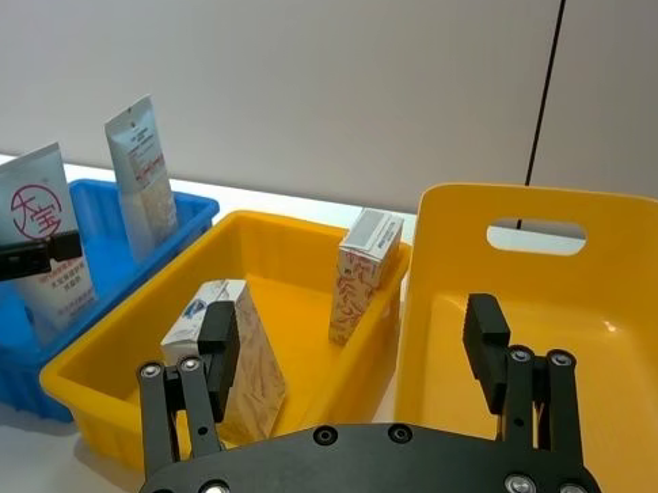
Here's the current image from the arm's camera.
Input: How much is the width of the white carton @ (369,246)?
Output: Just about 3.4 cm.
